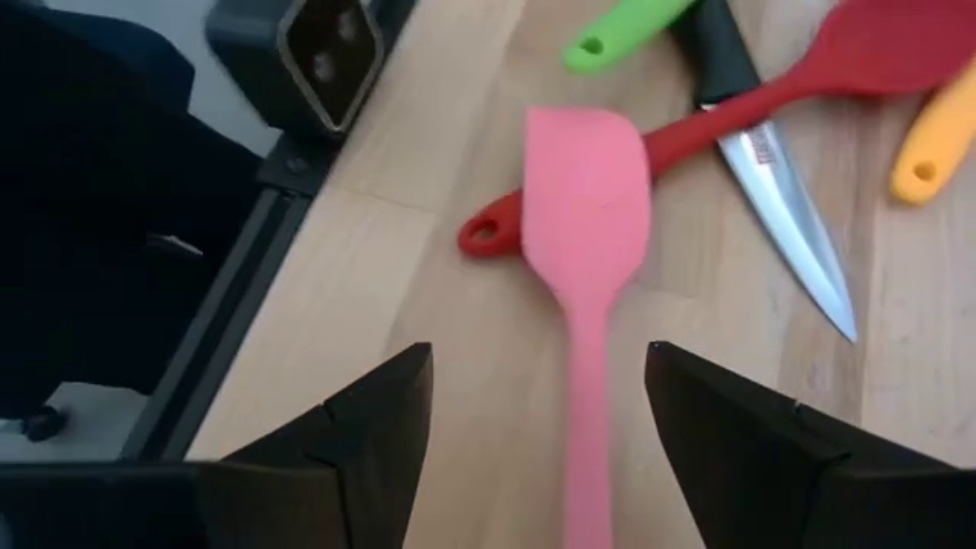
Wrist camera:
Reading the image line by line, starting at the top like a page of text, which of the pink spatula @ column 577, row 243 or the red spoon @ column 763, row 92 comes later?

the pink spatula

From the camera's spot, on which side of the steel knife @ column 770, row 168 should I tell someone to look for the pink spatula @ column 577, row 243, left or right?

left

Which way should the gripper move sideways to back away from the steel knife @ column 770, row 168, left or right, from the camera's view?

left

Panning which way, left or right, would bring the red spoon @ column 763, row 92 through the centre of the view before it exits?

right

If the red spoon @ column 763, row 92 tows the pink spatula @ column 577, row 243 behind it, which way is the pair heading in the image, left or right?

right

